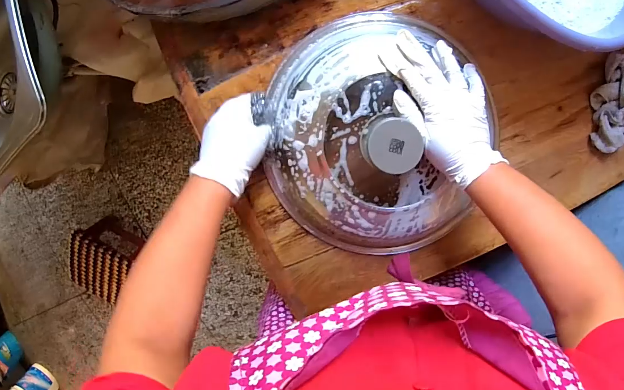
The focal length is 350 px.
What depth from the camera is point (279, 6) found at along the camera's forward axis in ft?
1.379

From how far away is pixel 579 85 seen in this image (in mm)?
406

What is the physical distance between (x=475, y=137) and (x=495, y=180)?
5.4 centimetres

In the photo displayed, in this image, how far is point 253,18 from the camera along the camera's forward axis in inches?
16.76

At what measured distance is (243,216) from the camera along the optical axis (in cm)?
49.9

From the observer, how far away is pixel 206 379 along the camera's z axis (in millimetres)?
186

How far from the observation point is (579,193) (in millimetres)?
451

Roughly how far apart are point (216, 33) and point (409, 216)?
13.97 inches

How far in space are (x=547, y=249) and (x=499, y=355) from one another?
0.470ft

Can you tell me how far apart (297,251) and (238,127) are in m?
0.211

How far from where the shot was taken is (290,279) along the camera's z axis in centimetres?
52.1

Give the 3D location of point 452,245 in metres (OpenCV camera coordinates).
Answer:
(0.211, 0.076, 0.491)

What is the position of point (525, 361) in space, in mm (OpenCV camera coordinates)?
(115, 91, 148)

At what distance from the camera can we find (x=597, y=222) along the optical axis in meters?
0.441

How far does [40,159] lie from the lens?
2.468 feet

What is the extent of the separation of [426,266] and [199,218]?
0.343 m

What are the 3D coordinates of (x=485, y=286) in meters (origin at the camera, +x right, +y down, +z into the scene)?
(0.320, 0.171, 0.576)

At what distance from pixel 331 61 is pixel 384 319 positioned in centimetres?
28.8
